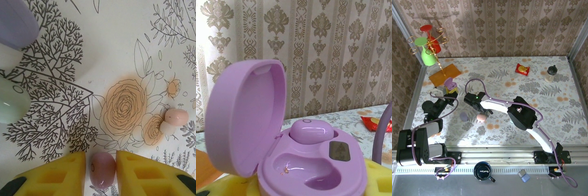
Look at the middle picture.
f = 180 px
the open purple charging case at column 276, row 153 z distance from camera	0.070 meters
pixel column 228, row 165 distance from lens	0.053 meters
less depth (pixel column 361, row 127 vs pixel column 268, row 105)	pixel column 268, row 105
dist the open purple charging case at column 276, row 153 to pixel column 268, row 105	0.031 meters
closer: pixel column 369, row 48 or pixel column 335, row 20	pixel column 335, row 20
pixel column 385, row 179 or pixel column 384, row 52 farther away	pixel column 384, row 52
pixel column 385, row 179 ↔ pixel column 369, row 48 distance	0.680 meters
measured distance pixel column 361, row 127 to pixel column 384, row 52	0.342 meters
